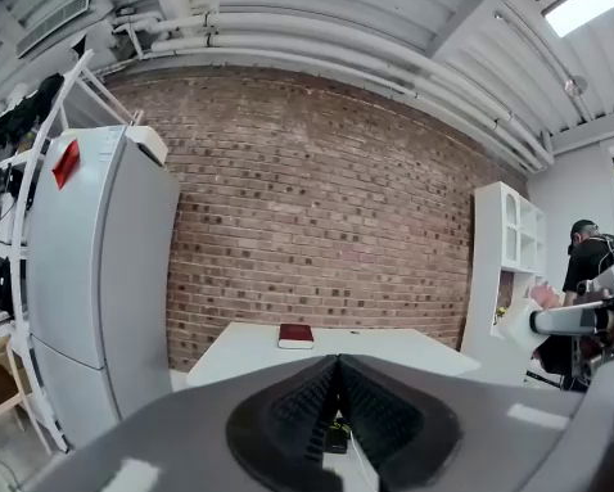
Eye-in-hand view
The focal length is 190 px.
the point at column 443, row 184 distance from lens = 4 ft
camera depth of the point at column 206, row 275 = 4 ft
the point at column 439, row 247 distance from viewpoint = 4 ft
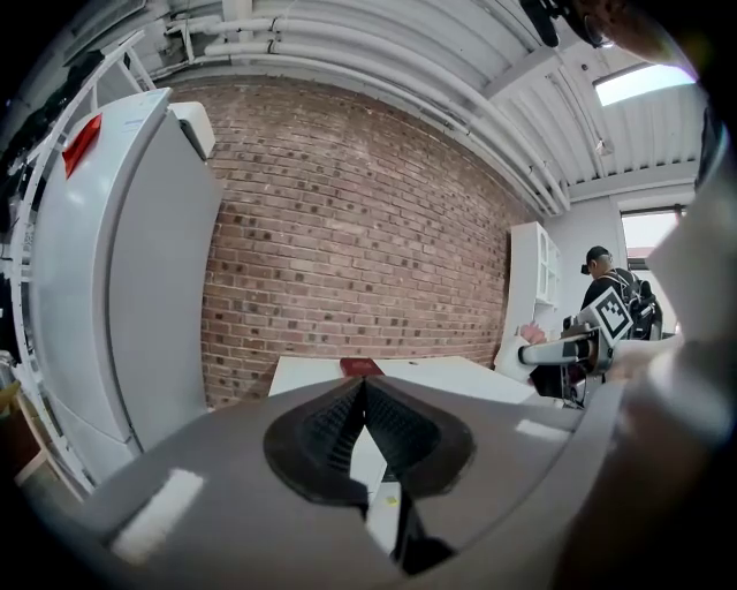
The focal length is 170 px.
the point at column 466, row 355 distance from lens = 4 ft
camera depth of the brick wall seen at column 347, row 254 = 3 ft
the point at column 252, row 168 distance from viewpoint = 2 ft
